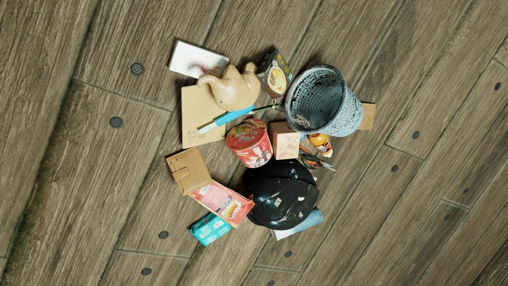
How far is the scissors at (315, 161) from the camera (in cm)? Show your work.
Edge pixels: (299, 147), (335, 170)
Real size across the line of sight: about 16.3 cm
Apparent size = sqrt((335 - 299)^2 + (170 - 147)^2) = 43 px
Focal length: about 360 px
Distance = focal length * real size / apparent size = 360 * 16.3 / 43 = 136.5 cm
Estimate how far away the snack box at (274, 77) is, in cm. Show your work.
Edge pixels: (263, 58), (285, 94)
Real size across the line of sight: about 12.6 cm
Apparent size = sqrt((285 - 263)^2 + (94 - 58)^2) = 42 px
Distance = focal length * real size / apparent size = 360 * 12.6 / 42 = 108.0 cm
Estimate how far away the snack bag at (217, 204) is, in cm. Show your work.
Edge pixels: (194, 190), (239, 223)
Real size across the line of sight: about 18.5 cm
Apparent size = sqrt((239 - 194)^2 + (223 - 190)^2) = 56 px
Distance = focal length * real size / apparent size = 360 * 18.5 / 56 = 118.9 cm
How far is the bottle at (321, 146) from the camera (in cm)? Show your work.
Edge pixels: (309, 134), (330, 157)
Real size across the line of sight: about 11.4 cm
Apparent size = sqrt((330 - 309)^2 + (157 - 134)^2) = 31 px
Distance = focal length * real size / apparent size = 360 * 11.4 / 31 = 132.4 cm
